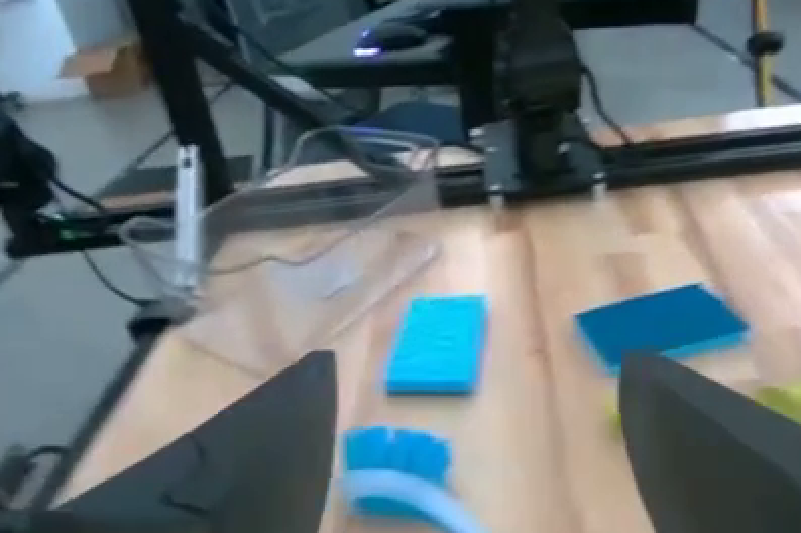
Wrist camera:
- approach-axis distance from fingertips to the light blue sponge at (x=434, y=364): 31.8 cm
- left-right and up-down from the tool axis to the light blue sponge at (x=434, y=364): left by 0.2 cm / down by 17.6 cm
